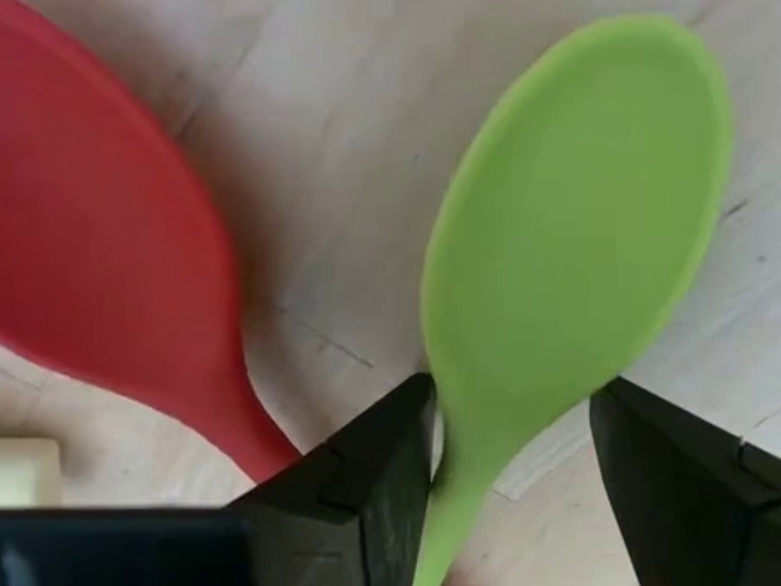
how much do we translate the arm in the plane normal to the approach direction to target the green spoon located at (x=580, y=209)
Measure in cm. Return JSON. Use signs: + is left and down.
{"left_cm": -0.8, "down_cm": -4.0}
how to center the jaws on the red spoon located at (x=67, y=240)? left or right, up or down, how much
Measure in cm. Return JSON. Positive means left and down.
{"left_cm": 6.9, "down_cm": -3.6}
